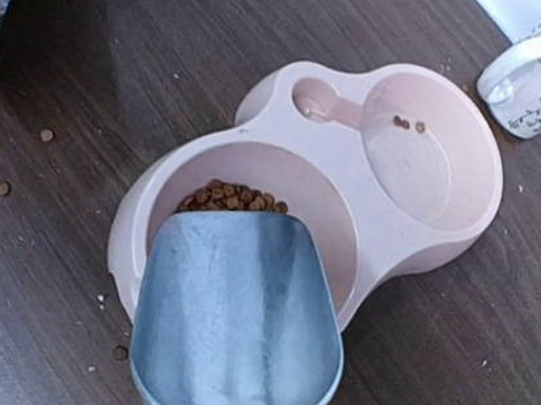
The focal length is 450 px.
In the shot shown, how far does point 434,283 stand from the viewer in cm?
32.7

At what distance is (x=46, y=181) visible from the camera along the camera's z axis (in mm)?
263

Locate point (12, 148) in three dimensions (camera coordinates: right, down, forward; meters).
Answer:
(-0.172, -0.037, 0.262)

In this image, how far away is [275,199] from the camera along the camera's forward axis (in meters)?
0.296

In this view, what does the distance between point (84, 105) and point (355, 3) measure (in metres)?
0.269

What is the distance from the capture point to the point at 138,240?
221mm

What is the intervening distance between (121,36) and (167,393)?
0.952ft

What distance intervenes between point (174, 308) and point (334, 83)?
0.724 ft

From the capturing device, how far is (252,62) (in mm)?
336

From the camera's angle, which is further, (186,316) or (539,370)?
(539,370)

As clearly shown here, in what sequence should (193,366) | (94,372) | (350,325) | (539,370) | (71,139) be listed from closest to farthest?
(193,366) < (94,372) < (71,139) < (350,325) < (539,370)

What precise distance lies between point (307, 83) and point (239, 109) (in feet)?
0.183

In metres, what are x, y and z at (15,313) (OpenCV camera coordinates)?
(-0.155, 0.068, 0.233)

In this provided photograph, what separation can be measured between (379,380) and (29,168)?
11.03 inches

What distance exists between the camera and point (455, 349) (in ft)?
1.040

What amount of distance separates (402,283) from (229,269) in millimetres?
238

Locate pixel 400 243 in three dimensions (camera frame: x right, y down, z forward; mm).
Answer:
(81, 25, 268)

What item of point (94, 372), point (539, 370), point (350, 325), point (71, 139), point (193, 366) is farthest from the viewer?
point (539, 370)

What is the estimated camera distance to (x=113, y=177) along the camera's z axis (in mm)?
278

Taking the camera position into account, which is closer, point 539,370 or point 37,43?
point 37,43

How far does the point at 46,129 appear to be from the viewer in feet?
0.894

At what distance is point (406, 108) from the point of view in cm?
34.6

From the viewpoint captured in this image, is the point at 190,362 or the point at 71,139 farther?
the point at 71,139
